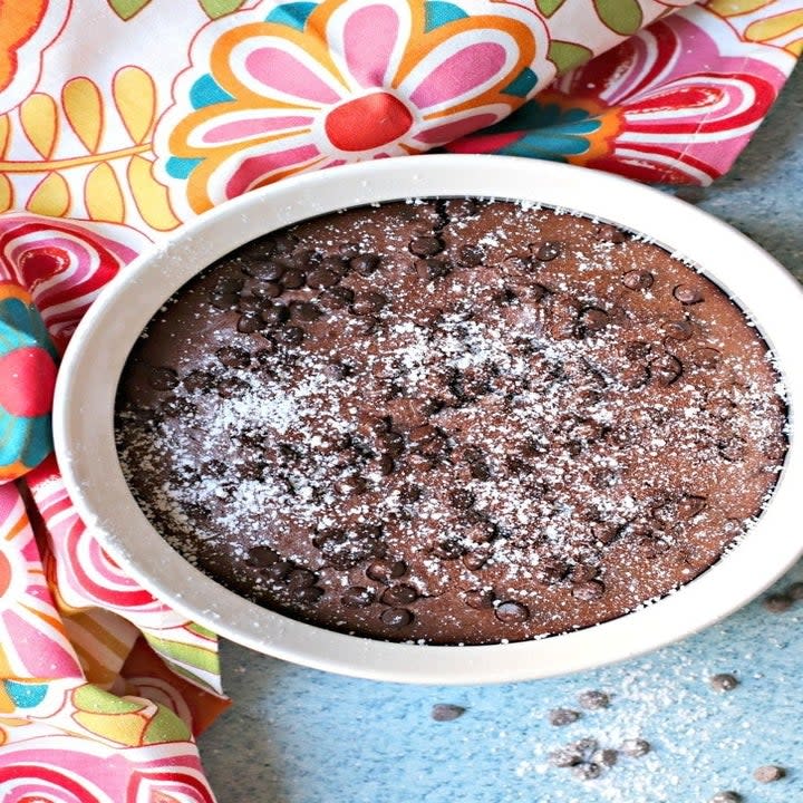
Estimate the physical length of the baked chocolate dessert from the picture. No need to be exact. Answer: 9 inches.
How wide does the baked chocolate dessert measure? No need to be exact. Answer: 6 inches.
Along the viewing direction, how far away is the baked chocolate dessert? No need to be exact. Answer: 24 inches.
